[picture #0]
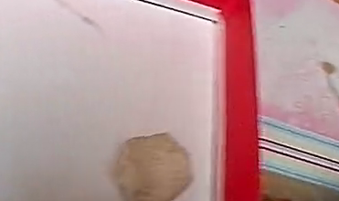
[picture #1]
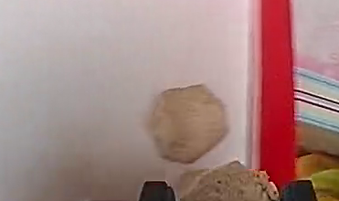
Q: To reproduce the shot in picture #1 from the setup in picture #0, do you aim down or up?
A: down
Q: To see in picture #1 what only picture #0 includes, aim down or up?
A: up
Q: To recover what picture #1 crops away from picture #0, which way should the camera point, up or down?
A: up
